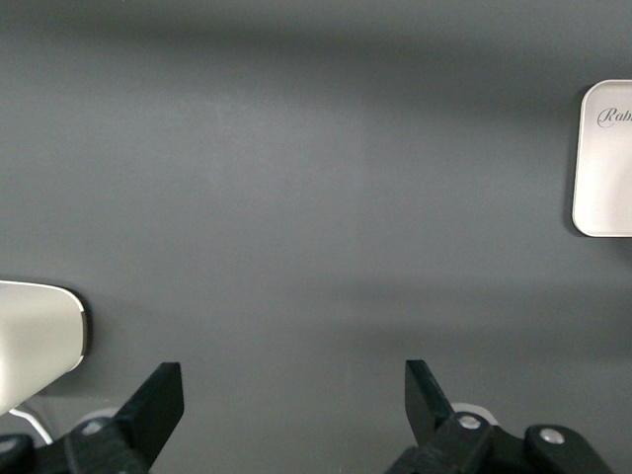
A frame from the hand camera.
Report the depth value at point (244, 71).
54.3 cm

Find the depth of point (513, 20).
53.3 cm

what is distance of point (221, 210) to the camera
56.8 cm

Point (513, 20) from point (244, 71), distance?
38.5 cm

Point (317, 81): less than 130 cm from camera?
yes

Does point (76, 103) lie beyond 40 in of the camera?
no

